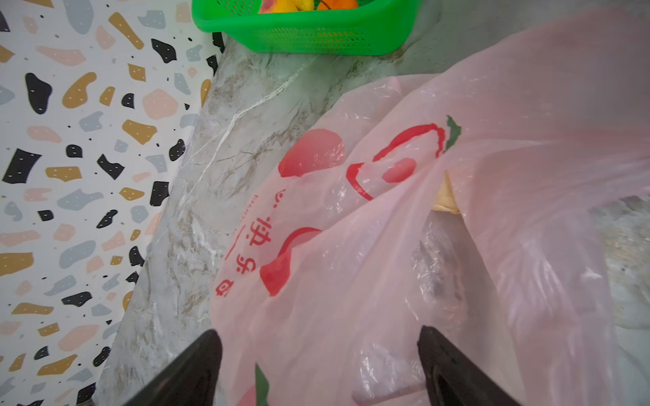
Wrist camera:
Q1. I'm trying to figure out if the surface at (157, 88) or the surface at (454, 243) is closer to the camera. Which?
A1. the surface at (454, 243)

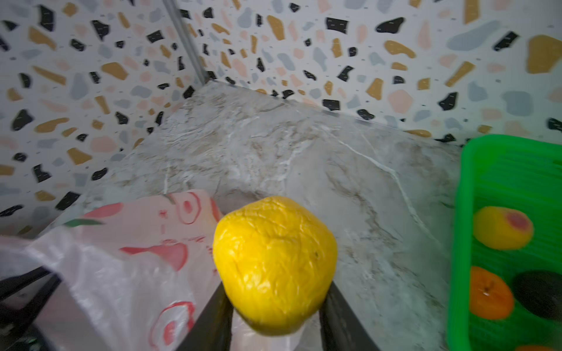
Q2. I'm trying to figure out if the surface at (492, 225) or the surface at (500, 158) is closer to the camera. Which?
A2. the surface at (492, 225)

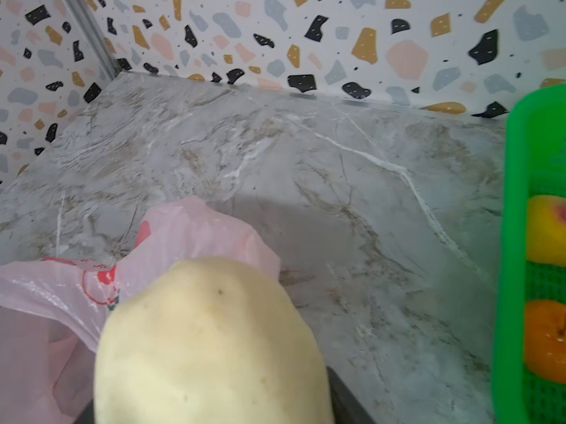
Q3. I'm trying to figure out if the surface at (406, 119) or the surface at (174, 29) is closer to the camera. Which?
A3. the surface at (406, 119)

